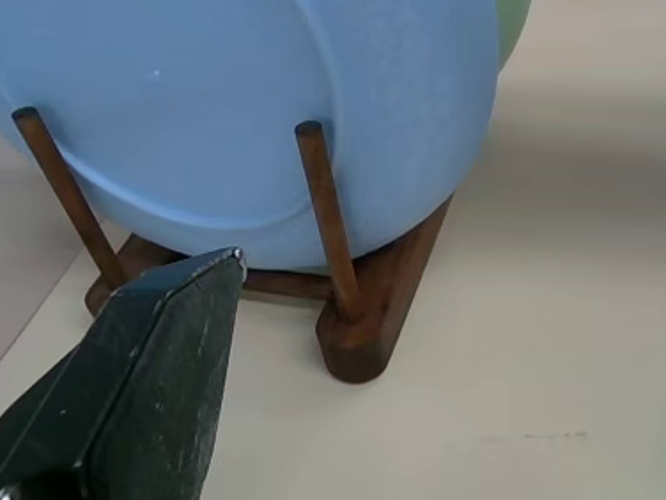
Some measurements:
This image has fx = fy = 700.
depth to the surface at 190,240 (meters): 0.256
the surface at 263,96 z-depth (meters): 0.200
front-most of the surface at 131,410, the surface at 39,22: surface at 131,410
camera range to the surface at 206,289 (meters): 0.089
camera depth of the surface at 464,112 (meters): 0.195
estimated 3D distance, the surface at 131,410 to the surface at 263,96 (meters): 0.144
depth to the surface at 394,187 (meters): 0.212
